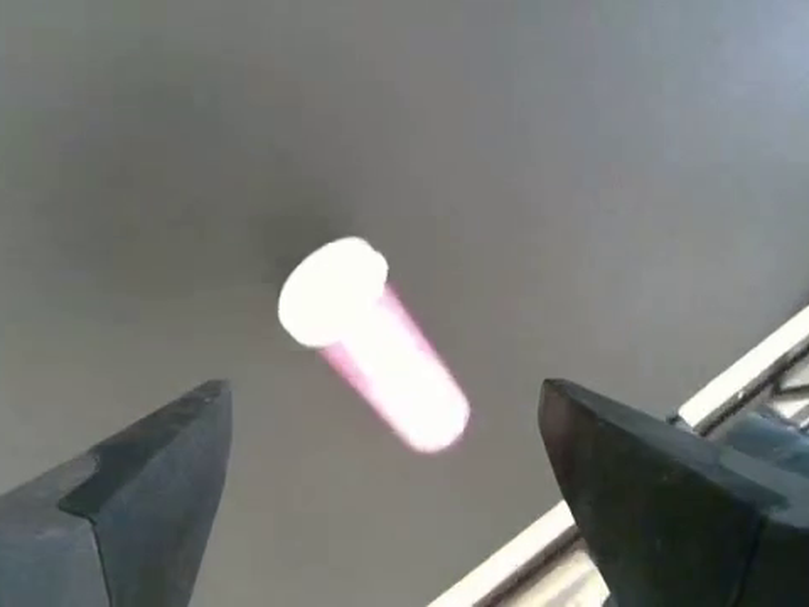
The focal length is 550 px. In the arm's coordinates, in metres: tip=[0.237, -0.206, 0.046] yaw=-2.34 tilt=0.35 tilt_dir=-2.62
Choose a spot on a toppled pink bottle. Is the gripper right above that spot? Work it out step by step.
Toppled pink bottle: at (373, 344)
Going straight down, the gripper lands at: (332, 335)
Gap right in the picture ≈ 0.013 m
Gap up in the picture ≈ -0.007 m
Picture right, in the arm's axes = (cos(yaw), sin(yaw)) = (cos(-2.34), sin(-2.34)) = (-0.696, -0.718)
Picture up, in the arm's axes = (-sin(yaw), cos(yaw)) = (0.718, -0.696)
Move = gap right · picture right + gap up · picture up = 0.013 · (-0.696, -0.718) + (-0.007) · (0.718, -0.696) = (-0.014, -0.004) m
New position = tip + move = (0.237, -0.206) + (-0.014, -0.004) = (0.223, -0.210) m
Distance to move = √((-0.014)² + (-0.004)²) = 0.015 m
Lined up (within 0.02 m)? 0.015 < 0.02, so yes
